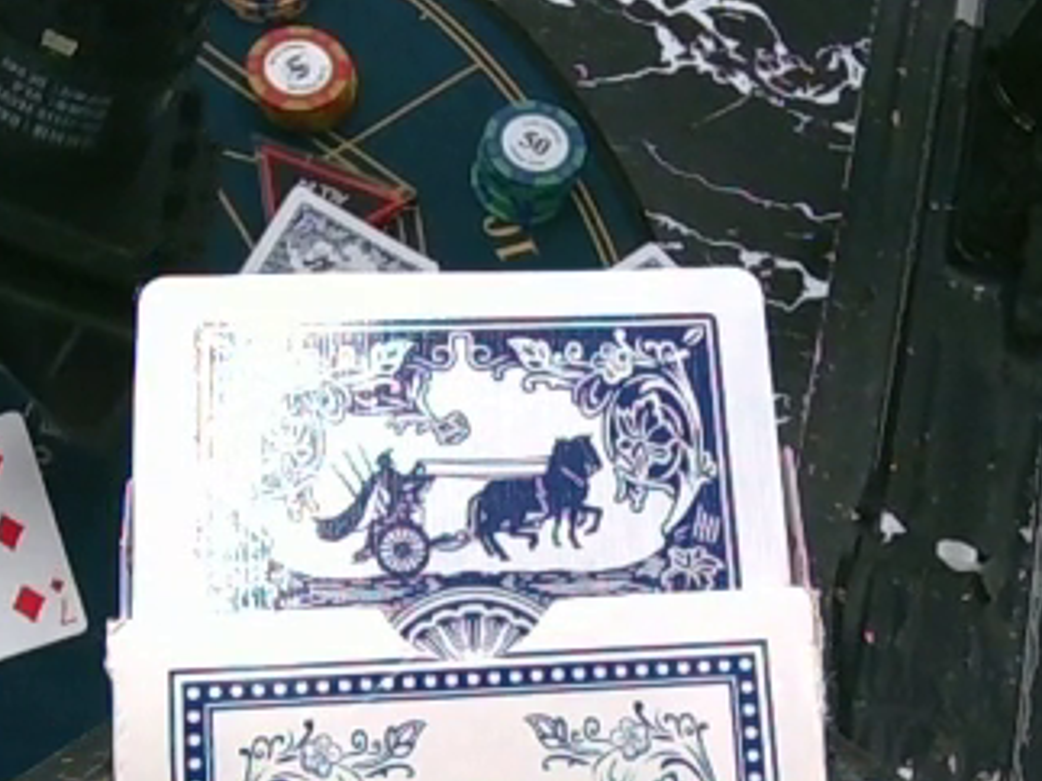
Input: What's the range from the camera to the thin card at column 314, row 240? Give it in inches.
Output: ~19.0 inches
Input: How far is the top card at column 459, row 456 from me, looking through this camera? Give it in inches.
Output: ~4.8 inches
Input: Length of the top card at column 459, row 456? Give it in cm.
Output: ~6.2 centimetres
